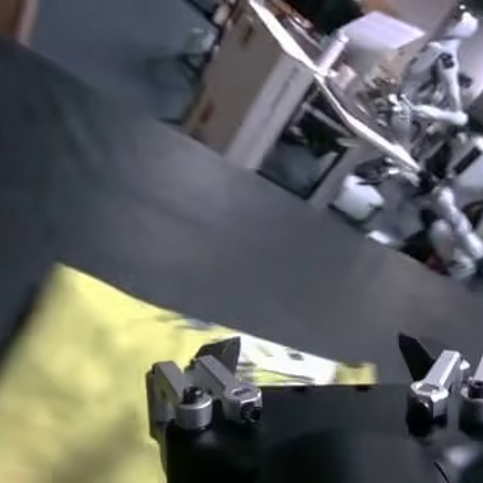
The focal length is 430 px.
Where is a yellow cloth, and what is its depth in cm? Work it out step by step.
Location: (58, 421)
Edge pixels: (3, 364), (149, 436)
Span in the image = sqrt((149 - 3)^2 + (436 - 364)^2) = 163 px
Real span: about 9.0 cm
Depth = focal length * real span / span in the image = 430 * 9.0 / 163 = 23.7 cm
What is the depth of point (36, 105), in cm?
44.1
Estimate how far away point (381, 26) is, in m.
2.651
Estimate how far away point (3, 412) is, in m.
0.214
